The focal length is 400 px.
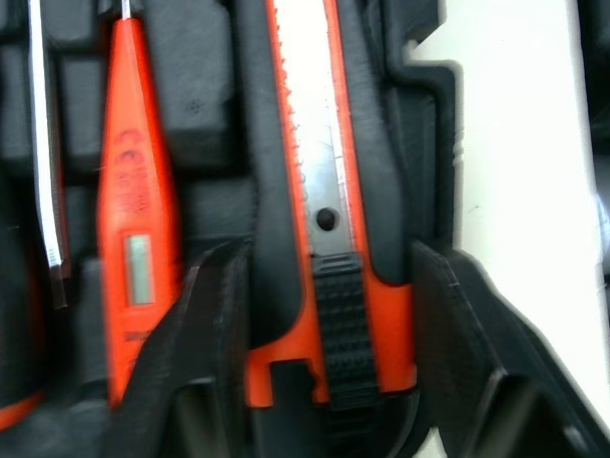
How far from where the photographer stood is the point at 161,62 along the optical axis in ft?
0.289

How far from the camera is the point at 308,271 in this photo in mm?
86

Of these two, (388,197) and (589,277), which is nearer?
(388,197)

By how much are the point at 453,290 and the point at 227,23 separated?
7.4 centimetres

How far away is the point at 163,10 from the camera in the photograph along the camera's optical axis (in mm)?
88

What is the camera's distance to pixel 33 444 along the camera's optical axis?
0.095 metres

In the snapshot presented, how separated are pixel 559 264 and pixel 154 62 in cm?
14.9

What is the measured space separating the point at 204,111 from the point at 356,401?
0.072 metres

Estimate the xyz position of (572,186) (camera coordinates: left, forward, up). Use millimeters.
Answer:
(-99, 143, 16)

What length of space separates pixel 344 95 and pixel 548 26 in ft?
0.336

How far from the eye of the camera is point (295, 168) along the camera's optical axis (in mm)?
90

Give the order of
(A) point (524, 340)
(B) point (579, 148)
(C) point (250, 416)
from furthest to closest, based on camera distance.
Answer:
(B) point (579, 148) > (C) point (250, 416) > (A) point (524, 340)

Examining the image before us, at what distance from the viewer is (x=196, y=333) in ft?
0.203

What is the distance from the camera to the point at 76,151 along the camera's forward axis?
3.57 inches

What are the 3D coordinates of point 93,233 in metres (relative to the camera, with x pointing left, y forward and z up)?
(0.051, 0.095, -0.001)

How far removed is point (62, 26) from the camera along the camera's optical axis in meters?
0.088

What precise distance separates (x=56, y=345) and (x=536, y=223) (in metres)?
0.157

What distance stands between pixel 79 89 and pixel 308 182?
57mm

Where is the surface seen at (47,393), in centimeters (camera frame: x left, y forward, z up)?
(6.2, 9.5, -4.0)

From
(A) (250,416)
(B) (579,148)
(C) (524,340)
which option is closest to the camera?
(C) (524,340)

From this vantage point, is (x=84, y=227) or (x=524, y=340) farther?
(x=84, y=227)

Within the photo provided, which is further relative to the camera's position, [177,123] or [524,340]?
[177,123]

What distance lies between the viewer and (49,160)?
0.090m
